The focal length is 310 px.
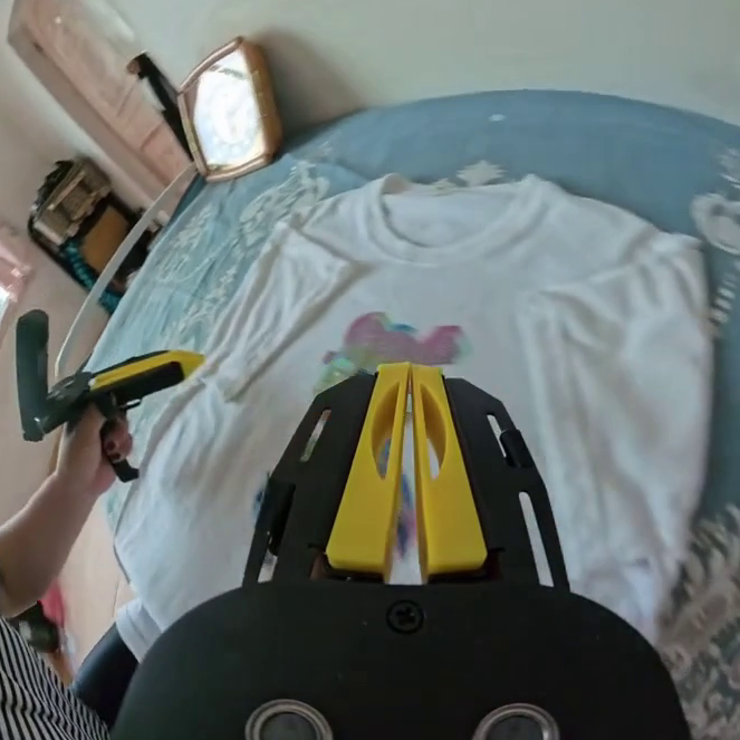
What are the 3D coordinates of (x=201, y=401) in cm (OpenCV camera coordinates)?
(-21.5, 3.8, 36.8)

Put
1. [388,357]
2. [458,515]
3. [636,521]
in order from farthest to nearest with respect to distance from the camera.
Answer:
[388,357] → [636,521] → [458,515]

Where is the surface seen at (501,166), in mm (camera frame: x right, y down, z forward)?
(154, -252, 315)

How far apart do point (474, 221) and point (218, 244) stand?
0.518 metres

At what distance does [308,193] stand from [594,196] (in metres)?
0.438

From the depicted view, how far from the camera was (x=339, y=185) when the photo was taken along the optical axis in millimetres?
452

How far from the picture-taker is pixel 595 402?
17.5cm

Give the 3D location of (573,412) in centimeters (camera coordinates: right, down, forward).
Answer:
(13.6, 2.8, 18.1)

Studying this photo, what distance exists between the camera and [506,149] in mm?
326

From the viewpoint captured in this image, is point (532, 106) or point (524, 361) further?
point (532, 106)

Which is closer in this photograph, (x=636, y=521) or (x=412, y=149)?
(x=636, y=521)

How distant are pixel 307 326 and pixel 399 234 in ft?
0.470

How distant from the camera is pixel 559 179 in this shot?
0.886 ft

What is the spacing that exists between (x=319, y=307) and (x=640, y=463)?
1.056 feet

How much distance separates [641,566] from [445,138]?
54.6cm

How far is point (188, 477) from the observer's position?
327 millimetres

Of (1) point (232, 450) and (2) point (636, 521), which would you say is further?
(1) point (232, 450)

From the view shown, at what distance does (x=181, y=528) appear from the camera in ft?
0.982

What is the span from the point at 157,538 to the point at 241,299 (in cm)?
33.0

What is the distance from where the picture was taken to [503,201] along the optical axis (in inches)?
10.98

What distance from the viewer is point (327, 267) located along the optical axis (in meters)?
0.361

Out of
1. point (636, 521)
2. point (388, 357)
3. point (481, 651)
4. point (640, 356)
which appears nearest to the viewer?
point (481, 651)

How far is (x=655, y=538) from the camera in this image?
12.2 cm
